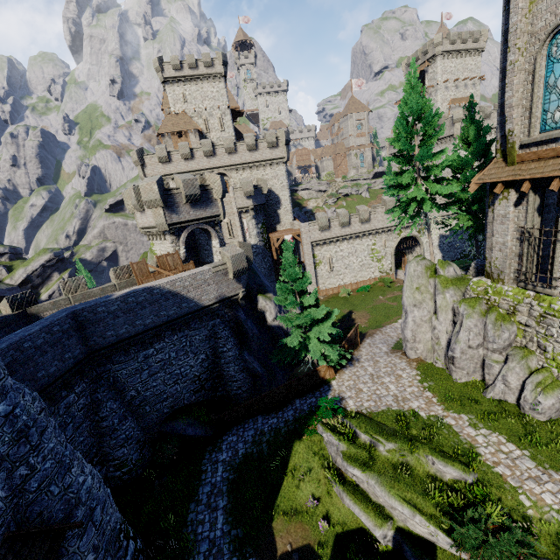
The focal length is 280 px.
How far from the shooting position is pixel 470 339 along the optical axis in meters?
15.9

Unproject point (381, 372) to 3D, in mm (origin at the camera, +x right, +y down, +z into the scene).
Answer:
(6909, 6310, 19141)

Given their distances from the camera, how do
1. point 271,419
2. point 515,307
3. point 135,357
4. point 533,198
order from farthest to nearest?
point 271,419 → point 135,357 → point 515,307 → point 533,198

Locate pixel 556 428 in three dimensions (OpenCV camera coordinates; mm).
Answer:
(12340, 6629, 12516)

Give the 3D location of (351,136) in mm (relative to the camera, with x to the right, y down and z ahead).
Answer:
(19388, -39133, 76125)

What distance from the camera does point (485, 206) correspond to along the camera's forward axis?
21.1m

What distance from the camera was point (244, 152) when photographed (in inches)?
1564

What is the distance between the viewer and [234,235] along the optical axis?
38688mm

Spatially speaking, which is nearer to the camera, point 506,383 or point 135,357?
point 506,383

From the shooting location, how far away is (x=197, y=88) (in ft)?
155

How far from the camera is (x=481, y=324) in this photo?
15.9 metres

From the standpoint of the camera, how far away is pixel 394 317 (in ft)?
104

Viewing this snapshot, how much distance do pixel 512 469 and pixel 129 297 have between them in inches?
791

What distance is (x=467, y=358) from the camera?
52.3 feet

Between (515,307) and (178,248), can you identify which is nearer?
(515,307)

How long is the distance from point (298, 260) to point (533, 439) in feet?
111

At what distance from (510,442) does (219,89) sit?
188 feet

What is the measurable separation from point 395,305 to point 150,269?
33.5 metres

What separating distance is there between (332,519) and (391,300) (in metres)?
27.5

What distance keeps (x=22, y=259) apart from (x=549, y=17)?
89570mm

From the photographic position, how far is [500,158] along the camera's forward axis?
579 inches

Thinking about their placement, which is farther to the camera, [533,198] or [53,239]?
[53,239]

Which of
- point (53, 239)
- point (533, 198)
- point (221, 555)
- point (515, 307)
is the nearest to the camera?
point (221, 555)
